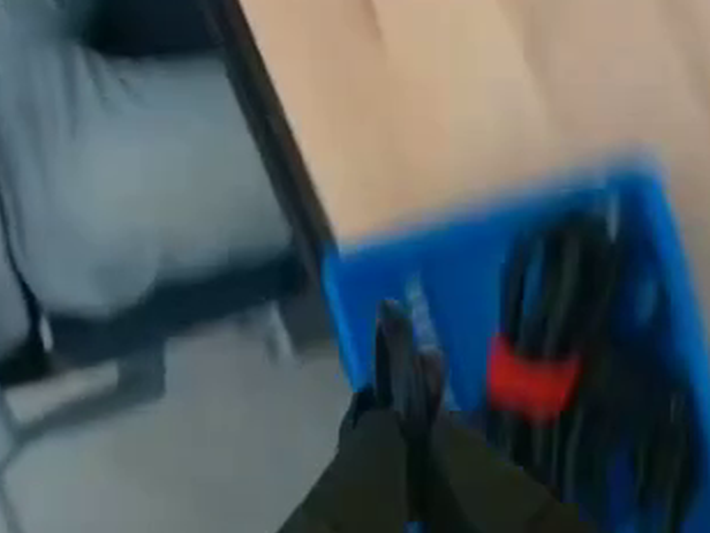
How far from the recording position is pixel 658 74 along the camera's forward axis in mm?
251

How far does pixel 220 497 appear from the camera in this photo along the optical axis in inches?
58.90

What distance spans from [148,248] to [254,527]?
0.952m

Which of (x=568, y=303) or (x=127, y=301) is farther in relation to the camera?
(x=127, y=301)

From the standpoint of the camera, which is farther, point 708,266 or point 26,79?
point 26,79

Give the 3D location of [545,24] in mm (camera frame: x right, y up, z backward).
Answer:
(66, 84, -267)

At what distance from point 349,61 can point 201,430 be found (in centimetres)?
128.8

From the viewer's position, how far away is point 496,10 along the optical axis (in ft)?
0.902

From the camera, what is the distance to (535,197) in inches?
9.02

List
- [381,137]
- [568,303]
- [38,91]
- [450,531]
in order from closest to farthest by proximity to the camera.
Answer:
[450,531] → [568,303] → [381,137] → [38,91]

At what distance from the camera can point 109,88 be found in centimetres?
68.8

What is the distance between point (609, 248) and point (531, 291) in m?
0.027

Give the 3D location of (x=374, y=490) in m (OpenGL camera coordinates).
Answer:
(0.002, -0.023, -0.076)

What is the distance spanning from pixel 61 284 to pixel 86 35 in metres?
0.247

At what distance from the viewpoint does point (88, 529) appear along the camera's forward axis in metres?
1.748

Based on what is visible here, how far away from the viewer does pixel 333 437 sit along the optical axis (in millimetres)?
1325

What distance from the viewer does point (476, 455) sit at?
86 millimetres

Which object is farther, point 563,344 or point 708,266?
point 708,266

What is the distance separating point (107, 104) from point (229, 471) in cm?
97.0

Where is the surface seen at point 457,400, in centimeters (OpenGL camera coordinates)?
(4.0, -5.3, -29.5)

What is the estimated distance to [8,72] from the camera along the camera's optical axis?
0.686 m

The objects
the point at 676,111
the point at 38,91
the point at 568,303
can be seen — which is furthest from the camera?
the point at 38,91

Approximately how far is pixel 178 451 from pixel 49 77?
1.022 meters
